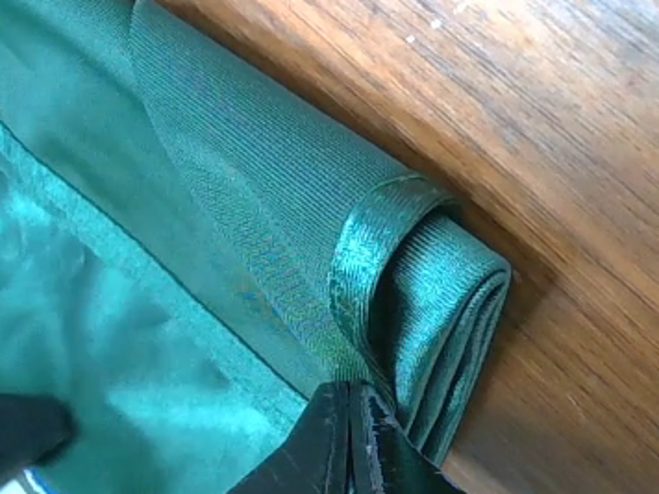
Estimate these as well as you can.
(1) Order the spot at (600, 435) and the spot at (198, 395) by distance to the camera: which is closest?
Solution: spot at (600, 435)
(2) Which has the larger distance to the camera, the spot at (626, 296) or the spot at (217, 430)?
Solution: spot at (217, 430)
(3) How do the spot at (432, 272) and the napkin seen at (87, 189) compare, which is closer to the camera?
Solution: spot at (432, 272)
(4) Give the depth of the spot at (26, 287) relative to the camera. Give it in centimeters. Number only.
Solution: 23.7
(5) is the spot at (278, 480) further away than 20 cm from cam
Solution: No
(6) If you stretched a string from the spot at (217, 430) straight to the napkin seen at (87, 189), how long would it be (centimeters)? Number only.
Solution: 7.2
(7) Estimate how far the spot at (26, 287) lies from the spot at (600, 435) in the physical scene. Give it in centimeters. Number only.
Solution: 18.8
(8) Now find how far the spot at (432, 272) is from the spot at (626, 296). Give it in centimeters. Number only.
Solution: 2.7
